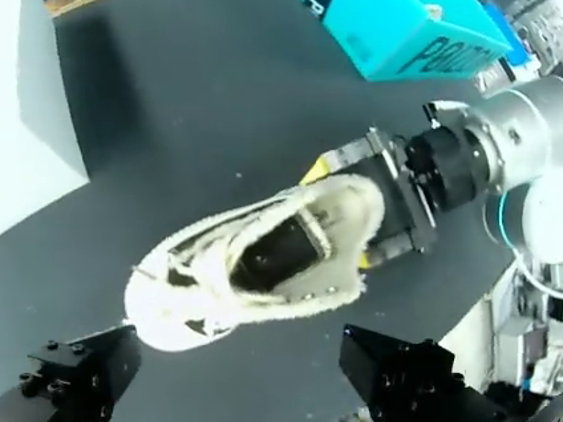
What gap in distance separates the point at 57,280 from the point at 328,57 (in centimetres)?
45.0

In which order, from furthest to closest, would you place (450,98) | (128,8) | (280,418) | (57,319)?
(450,98) → (128,8) → (280,418) → (57,319)

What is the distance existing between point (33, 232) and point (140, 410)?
21.6cm

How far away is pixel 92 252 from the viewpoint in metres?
0.222

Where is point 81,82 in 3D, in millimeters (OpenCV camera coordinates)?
(-227, -160, 245)

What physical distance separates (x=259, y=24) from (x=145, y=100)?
0.209 meters

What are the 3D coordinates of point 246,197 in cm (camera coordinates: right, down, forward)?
(-3.6, -1.4, 28.7)

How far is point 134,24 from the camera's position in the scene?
283 mm

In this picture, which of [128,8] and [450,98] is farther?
[450,98]

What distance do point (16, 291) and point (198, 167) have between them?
0.240 m

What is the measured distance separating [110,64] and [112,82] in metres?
0.033

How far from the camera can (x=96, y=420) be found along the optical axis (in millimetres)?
50

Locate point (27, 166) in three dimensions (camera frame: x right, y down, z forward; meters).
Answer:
(-0.184, -0.039, 0.142)

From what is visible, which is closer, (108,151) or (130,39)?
(108,151)

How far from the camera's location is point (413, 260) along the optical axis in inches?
13.97

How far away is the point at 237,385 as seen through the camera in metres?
0.246

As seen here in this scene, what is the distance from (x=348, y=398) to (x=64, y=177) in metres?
0.400

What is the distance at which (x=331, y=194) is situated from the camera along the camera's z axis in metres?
0.271

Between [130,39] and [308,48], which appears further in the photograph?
[308,48]

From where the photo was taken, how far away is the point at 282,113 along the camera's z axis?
0.323 metres

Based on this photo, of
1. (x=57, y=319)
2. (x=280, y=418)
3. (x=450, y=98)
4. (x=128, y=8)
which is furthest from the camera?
(x=450, y=98)

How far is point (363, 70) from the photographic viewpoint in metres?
0.363

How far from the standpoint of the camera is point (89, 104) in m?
0.245
